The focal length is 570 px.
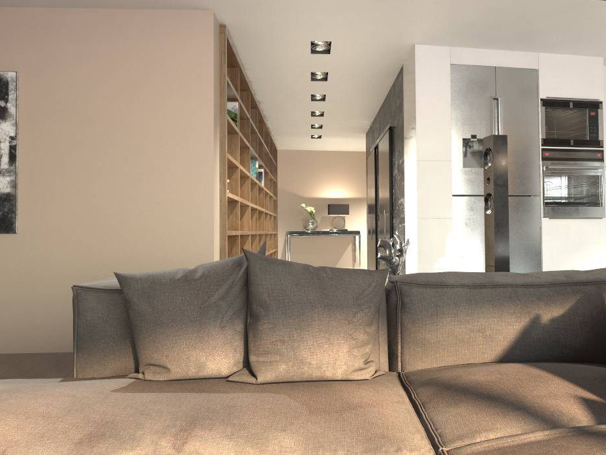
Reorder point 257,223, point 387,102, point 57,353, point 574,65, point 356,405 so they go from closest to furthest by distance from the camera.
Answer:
point 356,405 < point 57,353 < point 574,65 < point 387,102 < point 257,223

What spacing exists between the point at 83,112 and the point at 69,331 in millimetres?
1584

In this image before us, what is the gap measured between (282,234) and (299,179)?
1151 mm

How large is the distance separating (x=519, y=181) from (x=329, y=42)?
6.98 ft

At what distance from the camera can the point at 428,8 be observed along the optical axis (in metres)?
4.17

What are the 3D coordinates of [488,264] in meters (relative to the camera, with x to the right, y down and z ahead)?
(0.83, 0.16, 2.51)

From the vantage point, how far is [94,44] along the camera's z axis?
14.2 feet

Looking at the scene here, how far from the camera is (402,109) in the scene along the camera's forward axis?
5677 millimetres

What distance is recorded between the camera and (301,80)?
20.5 ft

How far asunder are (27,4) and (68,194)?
1392 millimetres

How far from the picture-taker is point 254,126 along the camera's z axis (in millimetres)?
6923

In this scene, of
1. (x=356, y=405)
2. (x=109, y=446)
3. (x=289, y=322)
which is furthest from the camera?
(x=289, y=322)

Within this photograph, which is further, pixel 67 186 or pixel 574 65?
pixel 574 65

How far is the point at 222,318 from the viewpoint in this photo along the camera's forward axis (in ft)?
5.68

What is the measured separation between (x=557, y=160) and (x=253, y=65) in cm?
307

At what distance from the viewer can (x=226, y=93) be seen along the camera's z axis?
15.0 feet

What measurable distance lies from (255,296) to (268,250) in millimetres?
7520

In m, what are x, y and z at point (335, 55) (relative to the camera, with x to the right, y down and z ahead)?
(0.31, -1.61, 5.35)

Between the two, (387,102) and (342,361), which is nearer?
(342,361)

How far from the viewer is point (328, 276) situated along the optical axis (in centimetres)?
177

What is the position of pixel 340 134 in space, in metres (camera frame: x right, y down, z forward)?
(0.63, -1.58, 9.67)

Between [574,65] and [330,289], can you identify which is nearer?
[330,289]

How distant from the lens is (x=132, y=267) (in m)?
4.31
